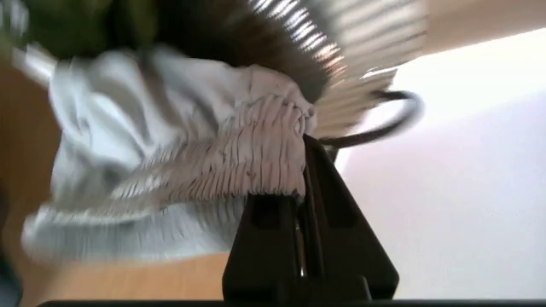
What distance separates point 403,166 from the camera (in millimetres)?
775

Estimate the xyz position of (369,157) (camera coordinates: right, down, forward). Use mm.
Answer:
(307, 10, 866)

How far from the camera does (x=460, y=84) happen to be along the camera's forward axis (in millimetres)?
757

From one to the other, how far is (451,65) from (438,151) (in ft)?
0.89

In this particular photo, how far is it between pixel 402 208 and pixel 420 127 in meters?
0.25

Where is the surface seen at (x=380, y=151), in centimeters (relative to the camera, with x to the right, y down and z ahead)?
(33.4, -0.8, 85.3)

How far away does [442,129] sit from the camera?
0.73 metres

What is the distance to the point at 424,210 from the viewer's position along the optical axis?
2.202 feet

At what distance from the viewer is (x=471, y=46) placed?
2.496 feet

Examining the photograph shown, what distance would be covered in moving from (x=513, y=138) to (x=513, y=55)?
0.23 metres

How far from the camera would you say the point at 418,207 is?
0.68 meters

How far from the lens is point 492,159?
62.3cm

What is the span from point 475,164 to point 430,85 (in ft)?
0.92

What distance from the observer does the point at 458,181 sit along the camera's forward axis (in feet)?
2.16

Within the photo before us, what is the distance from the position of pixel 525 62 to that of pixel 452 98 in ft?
0.53

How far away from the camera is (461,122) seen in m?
0.70

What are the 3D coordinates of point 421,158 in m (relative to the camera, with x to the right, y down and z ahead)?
(0.405, 0.011, 0.745)

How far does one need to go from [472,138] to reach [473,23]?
293mm
